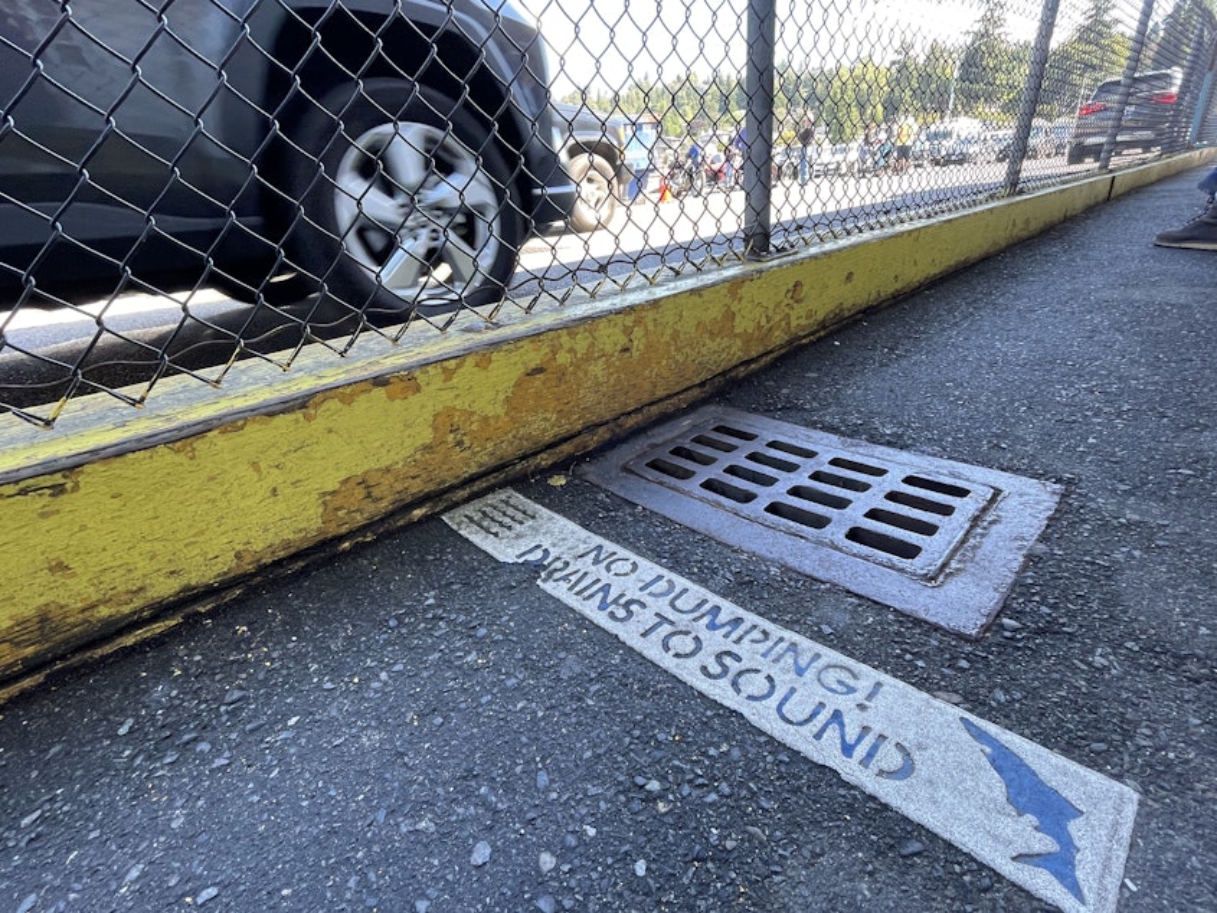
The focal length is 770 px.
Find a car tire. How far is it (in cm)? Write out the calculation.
Position in the image: (399, 200)
Edge pixels: (304, 114), (503, 293)
Size in pixels = √((503 - 304)² + (293 - 114)²) = 268 px
Real size ≈ 68.0 cm
Distance = focal length · real size / size in pixels = 770 · 68.0 / 268 = 195.4 cm
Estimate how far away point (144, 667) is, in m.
1.275
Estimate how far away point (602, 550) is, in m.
1.502
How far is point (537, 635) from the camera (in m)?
1.323
